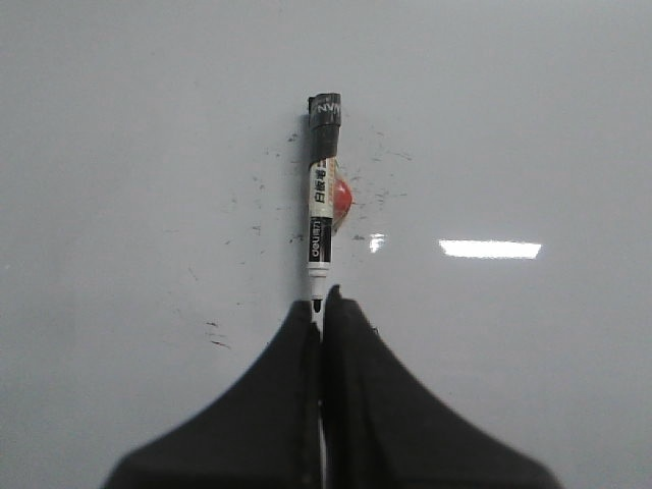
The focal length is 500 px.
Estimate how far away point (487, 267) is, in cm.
33.2
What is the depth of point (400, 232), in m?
0.336
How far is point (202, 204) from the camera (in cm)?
34.0
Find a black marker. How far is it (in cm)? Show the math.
Pixel: (324, 119)
Endpoints: (323, 298), (325, 94)
Span in pixels = √((325 - 323)² + (298 - 94)²) = 204 px
Physical span ≈ 13.2 cm
Distance from the camera = focal length × physical span / span in pixels = 500 × 13.2 / 204 = 32.4 cm
